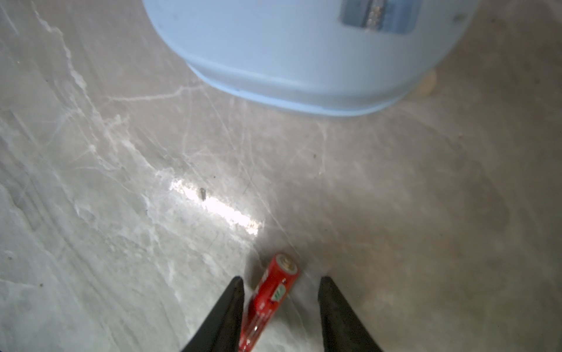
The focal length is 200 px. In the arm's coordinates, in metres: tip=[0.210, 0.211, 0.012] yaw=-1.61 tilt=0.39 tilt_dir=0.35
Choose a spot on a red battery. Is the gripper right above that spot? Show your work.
Red battery: at (274, 301)
Spot straight below the gripper: (281, 288)
Error right in the picture ≈ -0.003 m
Error up in the picture ≈ -0.004 m
Picture right, in the arm's axes = (cos(yaw), sin(yaw)) = (cos(-1.61), sin(-1.61)) = (-0.039, -0.999)
Picture up, in the arm's axes = (-sin(yaw), cos(yaw)) = (0.999, -0.039)
Move = error right * picture right + error up * picture up = -0.003 * (-0.039, -0.999) + (-0.004) * (0.999, -0.039) = (-0.004, 0.003) m
Target = tip + move = (0.210, 0.211) + (-0.004, 0.003) = (0.206, 0.214) m
Distance to move = sqrt((-0.004)^2 + 0.003^2) = 0.005 m
Lined up (within 0.02 m)? 0.005 < 0.02, so yes
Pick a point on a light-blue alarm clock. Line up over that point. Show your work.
Light-blue alarm clock: at (303, 54)
Spot straight below the gripper: (281, 288)
Error right in the picture ≈ 0.011 m
Error up in the picture ≈ 0.083 m
Picture right, in the arm's axes = (cos(yaw), sin(yaw)) = (cos(-1.61), sin(-1.61)) = (-0.039, -0.999)
Picture up, in the arm's axes = (-sin(yaw), cos(yaw)) = (0.999, -0.039)
Move = error right * picture right + error up * picture up = 0.011 * (-0.039, -0.999) + 0.083 * (0.999, -0.039) = (0.082, -0.014) m
Target = tip + move = (0.210, 0.211) + (0.082, -0.014) = (0.292, 0.197) m
Distance to move = sqrt(0.082^2 + (-0.014)^2) = 0.083 m
Lined up before moving (within 0.02 m)? 0.083 >= 0.02, so no
